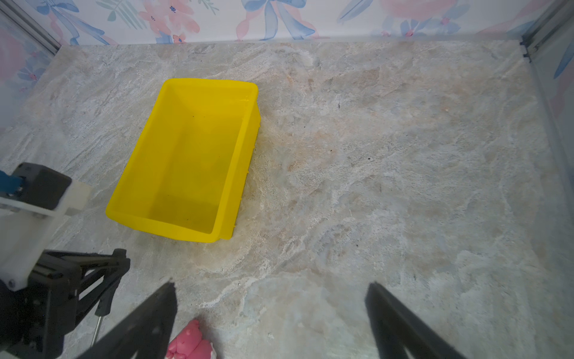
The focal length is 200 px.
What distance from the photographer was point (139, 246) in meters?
0.34

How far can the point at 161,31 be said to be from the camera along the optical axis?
20.71 inches

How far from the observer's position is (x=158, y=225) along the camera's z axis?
27.0cm

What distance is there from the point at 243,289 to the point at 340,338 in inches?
5.57

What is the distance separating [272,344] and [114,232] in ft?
1.05

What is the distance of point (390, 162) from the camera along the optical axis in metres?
0.33

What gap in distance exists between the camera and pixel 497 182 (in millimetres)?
294

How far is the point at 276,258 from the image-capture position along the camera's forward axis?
30.4 centimetres

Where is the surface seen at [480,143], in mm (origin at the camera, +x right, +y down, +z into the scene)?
(327, -51, 316)

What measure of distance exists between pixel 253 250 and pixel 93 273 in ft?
0.63

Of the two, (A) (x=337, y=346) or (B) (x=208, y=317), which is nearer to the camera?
(A) (x=337, y=346)

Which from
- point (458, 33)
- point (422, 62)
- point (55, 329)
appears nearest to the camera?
point (55, 329)

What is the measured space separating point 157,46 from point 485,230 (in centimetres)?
75.3

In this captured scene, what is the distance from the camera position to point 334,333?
0.26 metres

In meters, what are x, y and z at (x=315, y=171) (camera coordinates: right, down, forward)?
(0.072, -0.011, 0.343)

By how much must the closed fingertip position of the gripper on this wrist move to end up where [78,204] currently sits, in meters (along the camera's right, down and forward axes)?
(-0.190, -0.026, 0.103)

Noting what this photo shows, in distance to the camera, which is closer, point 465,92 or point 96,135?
point 465,92

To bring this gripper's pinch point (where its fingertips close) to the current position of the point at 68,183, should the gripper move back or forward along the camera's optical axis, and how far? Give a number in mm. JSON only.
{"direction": "forward", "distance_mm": 94}

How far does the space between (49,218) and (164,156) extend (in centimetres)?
21.6

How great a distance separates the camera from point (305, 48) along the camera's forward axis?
44.3 cm

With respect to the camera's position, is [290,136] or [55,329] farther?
[290,136]

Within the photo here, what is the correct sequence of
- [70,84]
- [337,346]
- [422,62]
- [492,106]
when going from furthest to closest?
[70,84], [422,62], [492,106], [337,346]

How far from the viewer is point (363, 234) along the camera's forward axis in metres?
0.30

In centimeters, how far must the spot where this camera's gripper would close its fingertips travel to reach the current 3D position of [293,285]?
21.7

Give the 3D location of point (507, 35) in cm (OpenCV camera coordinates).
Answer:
(44.5, -25.3, 38.3)

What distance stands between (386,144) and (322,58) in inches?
8.75

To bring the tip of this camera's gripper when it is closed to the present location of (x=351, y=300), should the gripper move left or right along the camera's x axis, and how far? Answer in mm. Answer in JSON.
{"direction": "right", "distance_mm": 107}
